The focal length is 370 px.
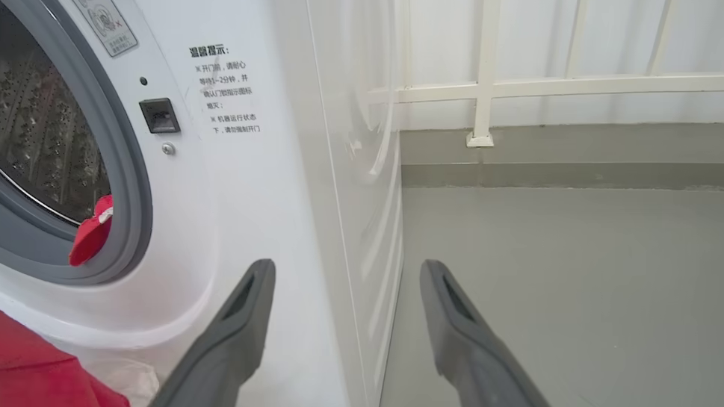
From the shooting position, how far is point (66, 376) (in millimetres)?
249

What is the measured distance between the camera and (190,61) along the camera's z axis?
18.3 cm

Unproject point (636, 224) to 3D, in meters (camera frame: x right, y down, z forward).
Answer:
(0.565, 0.043, 0.778)

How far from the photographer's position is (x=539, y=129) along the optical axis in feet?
3.50

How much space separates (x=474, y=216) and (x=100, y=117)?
2.551 ft

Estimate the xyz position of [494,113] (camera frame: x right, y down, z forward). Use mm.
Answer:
(378, -257, 1080)

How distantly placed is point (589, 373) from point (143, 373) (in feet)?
1.91

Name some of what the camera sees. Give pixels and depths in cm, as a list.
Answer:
- white railing (493, 84): 94.9 cm

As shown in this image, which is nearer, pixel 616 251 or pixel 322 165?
pixel 322 165

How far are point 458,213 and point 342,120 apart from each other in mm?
662

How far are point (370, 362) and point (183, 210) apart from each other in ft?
0.88

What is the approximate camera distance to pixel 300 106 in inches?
7.88

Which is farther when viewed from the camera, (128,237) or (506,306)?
(506,306)

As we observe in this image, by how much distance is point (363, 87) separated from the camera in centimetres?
33.3

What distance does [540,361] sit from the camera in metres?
0.55

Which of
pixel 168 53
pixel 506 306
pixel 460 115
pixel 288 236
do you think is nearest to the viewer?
pixel 168 53

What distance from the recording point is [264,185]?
8.55 inches

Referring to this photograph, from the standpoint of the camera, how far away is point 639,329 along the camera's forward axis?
574 mm
